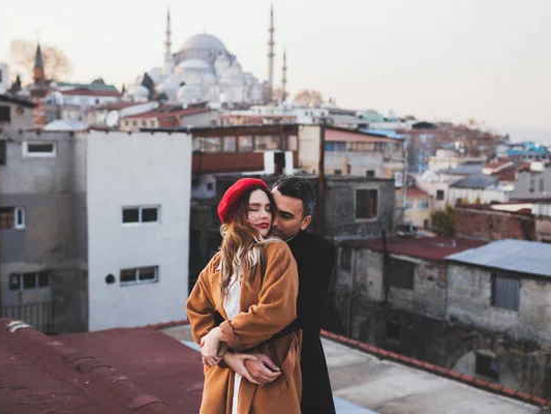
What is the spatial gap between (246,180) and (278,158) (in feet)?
62.2

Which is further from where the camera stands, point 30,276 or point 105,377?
point 30,276

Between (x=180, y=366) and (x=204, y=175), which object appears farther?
(x=204, y=175)

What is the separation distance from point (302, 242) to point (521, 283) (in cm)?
1374

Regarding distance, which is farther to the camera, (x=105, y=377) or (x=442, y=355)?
(x=442, y=355)

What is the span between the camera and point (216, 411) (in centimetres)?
347

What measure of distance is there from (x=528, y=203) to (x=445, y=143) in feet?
153

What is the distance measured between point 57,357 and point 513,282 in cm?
1264

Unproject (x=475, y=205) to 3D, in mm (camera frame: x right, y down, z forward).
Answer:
(7056, -55, 24011)

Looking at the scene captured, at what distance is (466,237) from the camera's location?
23.3m

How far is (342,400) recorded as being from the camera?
6878 millimetres

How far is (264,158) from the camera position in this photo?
22.7m

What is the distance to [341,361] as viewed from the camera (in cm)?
929

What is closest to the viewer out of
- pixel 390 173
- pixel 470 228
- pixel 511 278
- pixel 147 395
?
pixel 147 395

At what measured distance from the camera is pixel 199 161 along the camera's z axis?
23.7 meters

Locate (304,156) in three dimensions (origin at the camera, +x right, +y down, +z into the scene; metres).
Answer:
(1.35, -2.33, 31.48)

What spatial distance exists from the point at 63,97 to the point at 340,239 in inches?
2386

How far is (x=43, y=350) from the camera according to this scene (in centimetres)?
639

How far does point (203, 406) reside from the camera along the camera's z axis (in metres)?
3.55

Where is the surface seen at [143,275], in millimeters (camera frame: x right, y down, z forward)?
(-3622, 1882, 18449)

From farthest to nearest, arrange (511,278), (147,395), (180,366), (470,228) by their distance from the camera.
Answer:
1. (470,228)
2. (511,278)
3. (180,366)
4. (147,395)

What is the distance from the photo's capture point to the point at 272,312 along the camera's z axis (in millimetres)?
3225

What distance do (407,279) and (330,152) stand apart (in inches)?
690
